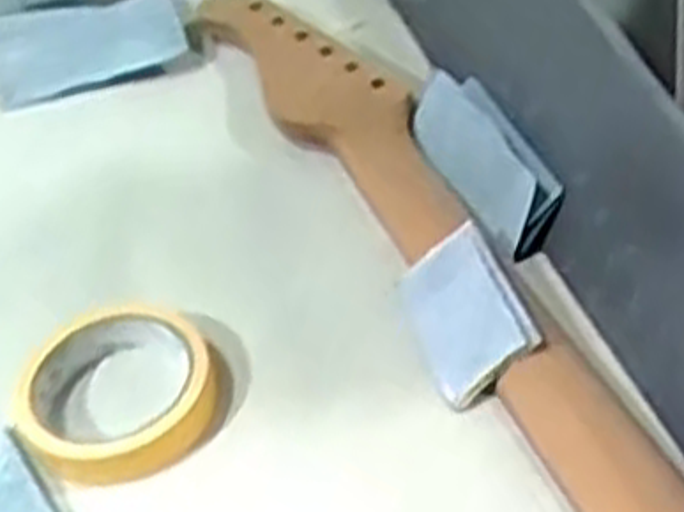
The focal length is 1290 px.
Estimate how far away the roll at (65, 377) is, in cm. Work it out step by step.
Edge pixels: (12, 399), (222, 399)
True size ≈ 10.4 cm
Size in pixels = 222 - 12 = 210 px
Depth = focal length · true size / size in pixels = 1290 · 10.4 / 210 = 63.9 cm
